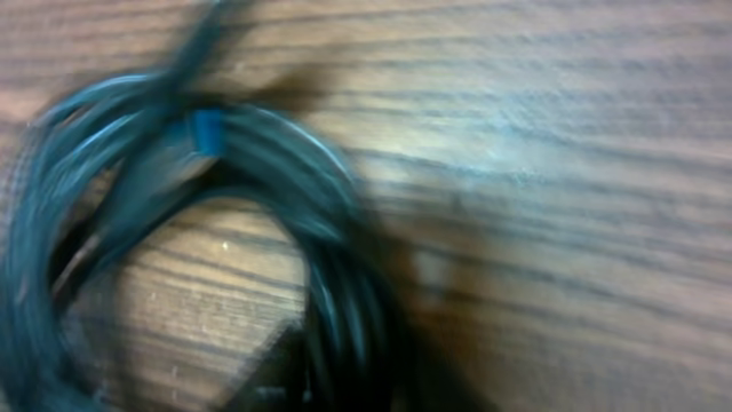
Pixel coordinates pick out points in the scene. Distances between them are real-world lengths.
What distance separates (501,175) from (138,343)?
0.384 feet

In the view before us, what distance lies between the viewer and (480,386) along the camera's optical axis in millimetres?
92

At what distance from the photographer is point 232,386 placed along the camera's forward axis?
105 mm

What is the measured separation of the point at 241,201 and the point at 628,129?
10.3 centimetres

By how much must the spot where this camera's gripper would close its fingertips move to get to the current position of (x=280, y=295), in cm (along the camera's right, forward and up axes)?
(-2.3, 1.0, 0.9)

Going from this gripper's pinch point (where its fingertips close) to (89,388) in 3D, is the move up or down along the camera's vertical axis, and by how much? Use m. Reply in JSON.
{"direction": "down", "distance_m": 0.023}

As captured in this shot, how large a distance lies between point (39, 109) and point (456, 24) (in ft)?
0.463

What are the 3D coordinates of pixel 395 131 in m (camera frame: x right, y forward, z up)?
(0.009, 0.101, 0.020)

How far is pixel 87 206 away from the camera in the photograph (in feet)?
0.387

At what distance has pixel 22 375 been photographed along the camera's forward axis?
0.389 feet

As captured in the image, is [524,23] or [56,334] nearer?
[524,23]

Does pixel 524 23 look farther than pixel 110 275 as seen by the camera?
No

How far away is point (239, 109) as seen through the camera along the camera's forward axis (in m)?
0.108

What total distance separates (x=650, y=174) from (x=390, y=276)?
6.8 cm

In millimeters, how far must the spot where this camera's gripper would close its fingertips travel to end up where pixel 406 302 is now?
15

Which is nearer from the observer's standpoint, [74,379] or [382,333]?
[382,333]

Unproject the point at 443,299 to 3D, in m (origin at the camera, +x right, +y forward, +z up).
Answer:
(0.021, 0.096, -0.025)

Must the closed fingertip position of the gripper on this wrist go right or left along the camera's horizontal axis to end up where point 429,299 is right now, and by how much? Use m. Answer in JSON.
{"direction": "right", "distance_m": 0.017}

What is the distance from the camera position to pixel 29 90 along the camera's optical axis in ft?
0.423

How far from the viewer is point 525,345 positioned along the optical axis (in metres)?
0.091

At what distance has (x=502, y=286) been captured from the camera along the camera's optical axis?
0.093m

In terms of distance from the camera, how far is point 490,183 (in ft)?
0.313

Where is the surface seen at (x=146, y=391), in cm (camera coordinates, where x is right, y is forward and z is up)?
(-6.5, 11.1, -5.7)

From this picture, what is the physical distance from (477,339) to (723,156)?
0.071 meters

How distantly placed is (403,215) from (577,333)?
51 millimetres
